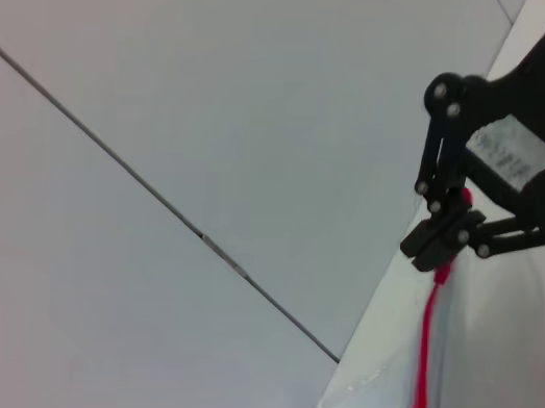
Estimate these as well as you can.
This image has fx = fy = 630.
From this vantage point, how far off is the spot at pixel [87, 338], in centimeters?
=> 36.5 centimeters
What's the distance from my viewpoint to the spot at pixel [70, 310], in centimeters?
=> 35.9 centimeters
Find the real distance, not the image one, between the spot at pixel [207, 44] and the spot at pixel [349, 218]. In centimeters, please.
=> 17.5 centimeters
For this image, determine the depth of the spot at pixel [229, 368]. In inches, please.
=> 16.8 inches
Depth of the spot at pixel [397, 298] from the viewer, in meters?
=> 0.499 meters
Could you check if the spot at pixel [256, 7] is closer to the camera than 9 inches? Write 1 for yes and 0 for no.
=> 0
